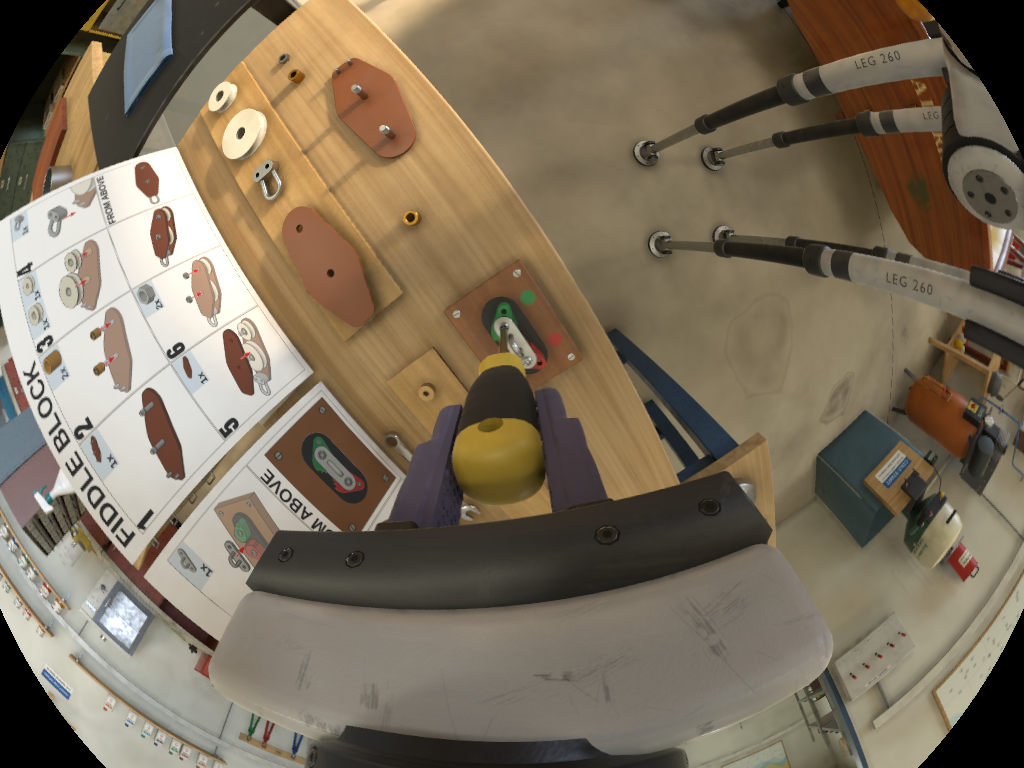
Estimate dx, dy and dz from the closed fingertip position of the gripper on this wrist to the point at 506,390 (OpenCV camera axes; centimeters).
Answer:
(0.2, -1.2, -1.6)

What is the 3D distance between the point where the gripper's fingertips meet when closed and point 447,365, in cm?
21.6

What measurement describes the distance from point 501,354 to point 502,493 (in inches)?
3.73

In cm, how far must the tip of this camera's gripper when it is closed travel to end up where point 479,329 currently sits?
18.8

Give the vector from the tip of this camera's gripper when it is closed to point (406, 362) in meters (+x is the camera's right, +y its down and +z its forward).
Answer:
(-0.111, -0.038, 0.205)

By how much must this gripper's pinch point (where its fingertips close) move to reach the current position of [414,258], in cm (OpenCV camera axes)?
(-9.3, -14.0, 16.0)

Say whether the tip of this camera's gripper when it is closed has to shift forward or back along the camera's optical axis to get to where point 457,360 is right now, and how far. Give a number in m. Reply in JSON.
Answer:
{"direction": "forward", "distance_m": 0.205}

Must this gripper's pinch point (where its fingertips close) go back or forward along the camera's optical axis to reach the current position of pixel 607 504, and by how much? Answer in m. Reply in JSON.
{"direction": "back", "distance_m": 0.090}

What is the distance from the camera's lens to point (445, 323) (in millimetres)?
340

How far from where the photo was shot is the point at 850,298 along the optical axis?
1.09 meters

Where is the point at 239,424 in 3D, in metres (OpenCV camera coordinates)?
(-0.275, 0.041, 0.261)

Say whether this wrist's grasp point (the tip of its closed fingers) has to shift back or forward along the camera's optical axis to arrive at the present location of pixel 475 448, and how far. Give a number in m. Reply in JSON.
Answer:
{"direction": "back", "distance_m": 0.047}

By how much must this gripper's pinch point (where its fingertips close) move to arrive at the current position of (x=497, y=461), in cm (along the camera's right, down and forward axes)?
(0.0, 1.0, -4.9)

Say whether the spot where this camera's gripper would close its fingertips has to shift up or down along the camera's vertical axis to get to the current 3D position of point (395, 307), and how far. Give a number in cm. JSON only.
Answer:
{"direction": "up", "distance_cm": 9.4}

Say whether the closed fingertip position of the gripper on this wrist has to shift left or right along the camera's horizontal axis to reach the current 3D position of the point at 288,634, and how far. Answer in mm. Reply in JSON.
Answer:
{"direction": "left", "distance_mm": 36}

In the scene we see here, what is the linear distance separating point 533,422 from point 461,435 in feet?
0.09

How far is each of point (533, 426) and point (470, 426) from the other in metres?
0.02

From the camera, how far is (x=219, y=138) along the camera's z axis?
0.22 m

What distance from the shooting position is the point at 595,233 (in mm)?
1043

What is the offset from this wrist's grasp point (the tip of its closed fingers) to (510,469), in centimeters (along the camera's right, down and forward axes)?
(0.4, 1.2, -4.8)
